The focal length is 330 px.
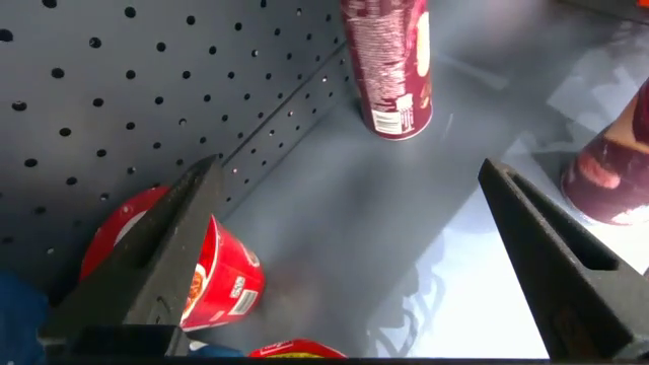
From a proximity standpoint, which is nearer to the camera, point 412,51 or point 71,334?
point 71,334

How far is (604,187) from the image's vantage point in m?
0.224

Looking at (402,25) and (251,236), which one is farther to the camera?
(251,236)

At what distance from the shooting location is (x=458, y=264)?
26.1 cm

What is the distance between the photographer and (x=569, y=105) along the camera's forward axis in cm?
29.0

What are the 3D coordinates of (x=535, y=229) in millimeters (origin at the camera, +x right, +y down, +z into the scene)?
(58, 12, 91)

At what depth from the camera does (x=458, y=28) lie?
0.342 m

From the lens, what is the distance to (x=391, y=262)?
27.1cm

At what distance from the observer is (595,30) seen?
0.314 metres

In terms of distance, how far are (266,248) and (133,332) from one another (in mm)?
245

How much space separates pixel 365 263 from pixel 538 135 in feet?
0.612

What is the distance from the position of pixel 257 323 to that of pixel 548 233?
248mm

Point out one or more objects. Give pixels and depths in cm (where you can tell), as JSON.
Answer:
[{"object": "back chip can", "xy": [391, 66], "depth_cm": 24.6}, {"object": "red cup noodle", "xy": [218, 278]}]

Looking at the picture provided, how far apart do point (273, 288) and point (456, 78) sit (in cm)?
26.1

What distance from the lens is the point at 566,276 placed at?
0.079 metres

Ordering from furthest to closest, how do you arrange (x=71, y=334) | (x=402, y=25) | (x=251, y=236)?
(x=251, y=236) > (x=402, y=25) > (x=71, y=334)

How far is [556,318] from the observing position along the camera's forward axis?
83mm

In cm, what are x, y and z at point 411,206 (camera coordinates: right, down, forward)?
(7.4, 1.6, 28.3)
